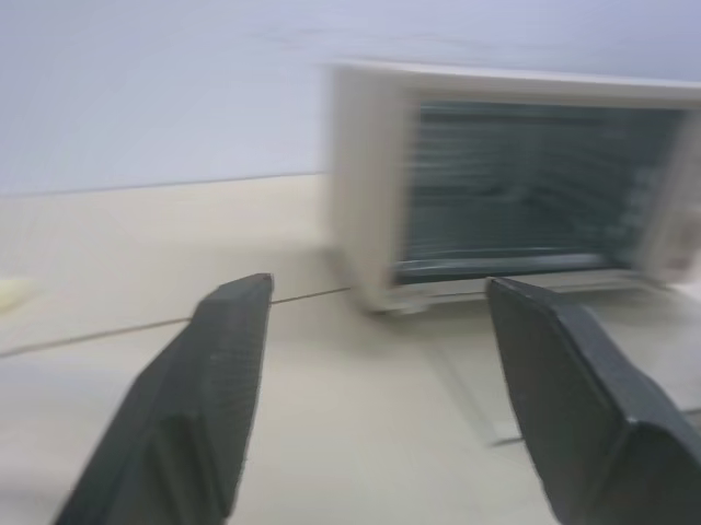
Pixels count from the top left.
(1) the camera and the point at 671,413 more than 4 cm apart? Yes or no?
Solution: Yes.
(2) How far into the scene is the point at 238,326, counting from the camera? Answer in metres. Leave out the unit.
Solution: 0.076
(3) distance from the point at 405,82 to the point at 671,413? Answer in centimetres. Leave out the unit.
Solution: 23.6
